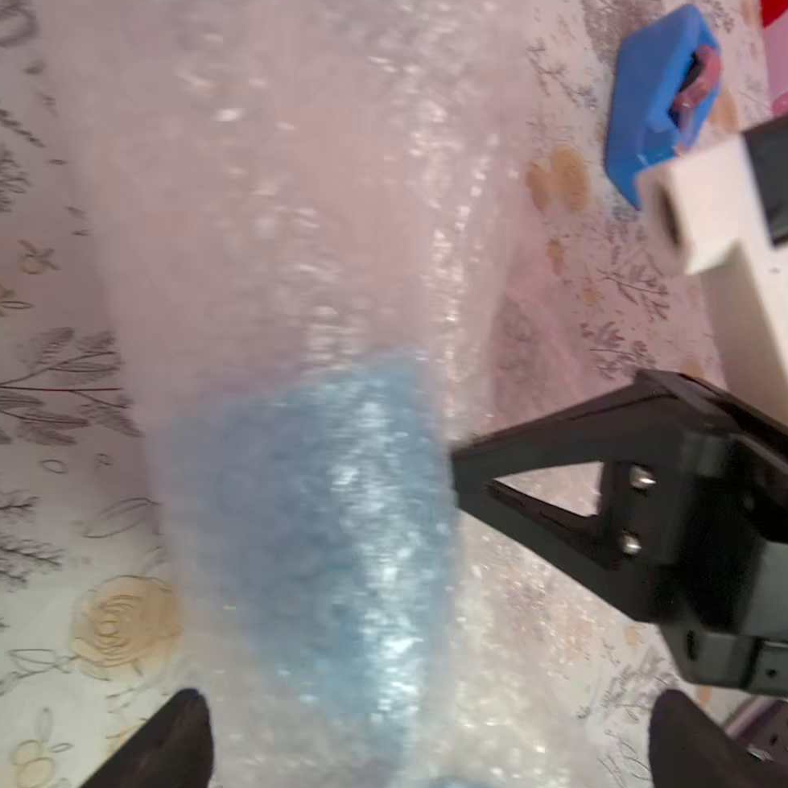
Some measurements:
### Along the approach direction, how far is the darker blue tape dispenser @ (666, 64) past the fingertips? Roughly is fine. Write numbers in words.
Three hundred forty-eight millimetres.

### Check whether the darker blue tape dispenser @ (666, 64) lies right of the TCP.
Yep.

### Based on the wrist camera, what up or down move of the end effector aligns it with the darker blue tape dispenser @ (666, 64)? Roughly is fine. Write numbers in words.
Up: one hundred eleven millimetres.

